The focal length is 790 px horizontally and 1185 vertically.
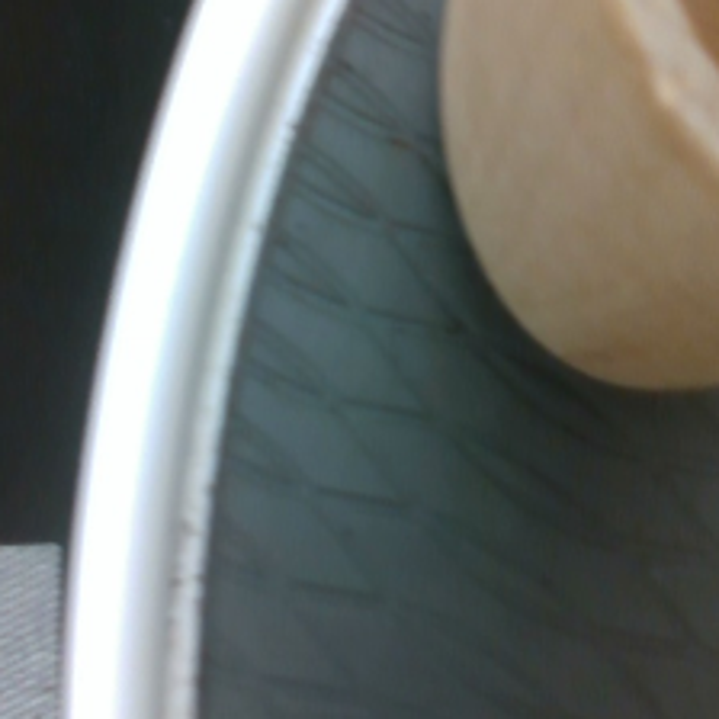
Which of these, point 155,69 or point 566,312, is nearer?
point 566,312

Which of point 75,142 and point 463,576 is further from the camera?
point 75,142

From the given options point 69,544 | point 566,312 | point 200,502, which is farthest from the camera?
point 69,544

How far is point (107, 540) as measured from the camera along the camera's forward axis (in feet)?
0.36

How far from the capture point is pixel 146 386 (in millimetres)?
112

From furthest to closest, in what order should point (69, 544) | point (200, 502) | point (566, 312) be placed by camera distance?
point (69, 544) > point (200, 502) > point (566, 312)

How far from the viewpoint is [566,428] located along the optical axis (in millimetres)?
123

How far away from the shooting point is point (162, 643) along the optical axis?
0.372 ft

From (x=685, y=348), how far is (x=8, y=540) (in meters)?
0.27

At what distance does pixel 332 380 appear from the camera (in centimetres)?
12.1

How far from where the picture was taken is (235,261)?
0.390 feet

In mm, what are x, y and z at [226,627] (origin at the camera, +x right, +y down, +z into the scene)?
(-22, 27, 118)

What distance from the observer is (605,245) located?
0.07 m

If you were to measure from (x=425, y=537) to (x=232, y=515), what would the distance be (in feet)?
0.10

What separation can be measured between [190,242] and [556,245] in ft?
0.18

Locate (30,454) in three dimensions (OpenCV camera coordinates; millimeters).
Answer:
(-125, 23, 293)

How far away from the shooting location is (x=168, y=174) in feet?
0.37

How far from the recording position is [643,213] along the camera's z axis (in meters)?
0.06

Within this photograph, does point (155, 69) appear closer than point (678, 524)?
No

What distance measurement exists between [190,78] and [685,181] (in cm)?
7.6

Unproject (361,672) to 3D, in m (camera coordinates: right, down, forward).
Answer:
(-0.002, 0.031, 0.119)

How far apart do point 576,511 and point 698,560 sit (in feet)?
0.06
